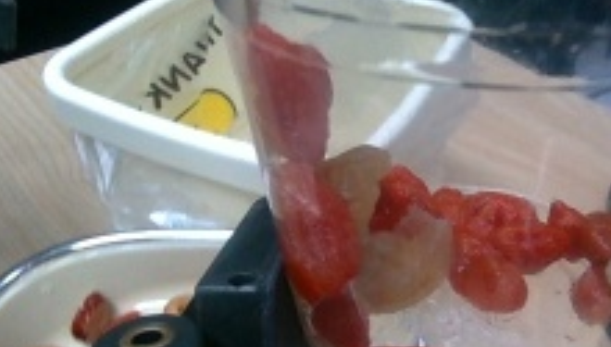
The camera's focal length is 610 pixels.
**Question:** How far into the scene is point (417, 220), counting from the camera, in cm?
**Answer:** Depth: 6.2 cm.

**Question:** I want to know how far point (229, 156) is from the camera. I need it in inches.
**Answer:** Depth: 9.0 in.

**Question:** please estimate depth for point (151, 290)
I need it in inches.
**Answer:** The depth is 8.8 in.

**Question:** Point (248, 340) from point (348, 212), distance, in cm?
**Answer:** Roughly 2.1 cm.

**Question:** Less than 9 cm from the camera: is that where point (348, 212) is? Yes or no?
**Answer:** Yes.

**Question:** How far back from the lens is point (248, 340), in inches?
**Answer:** It's about 2.9 in away.

